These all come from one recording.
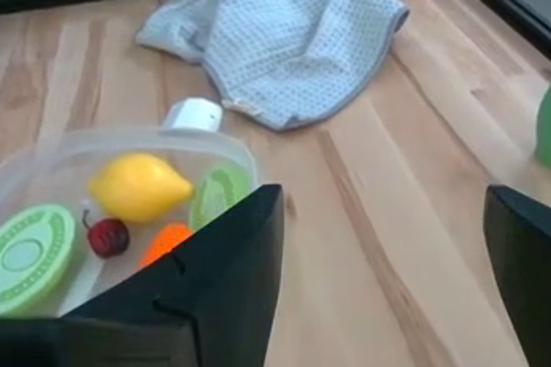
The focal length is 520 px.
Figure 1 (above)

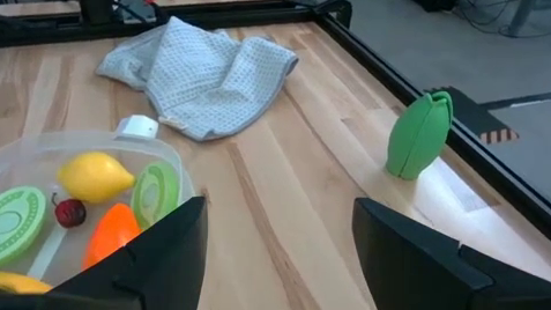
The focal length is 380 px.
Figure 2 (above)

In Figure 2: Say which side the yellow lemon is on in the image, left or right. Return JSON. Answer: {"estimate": "left"}
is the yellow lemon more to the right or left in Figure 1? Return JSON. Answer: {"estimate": "left"}
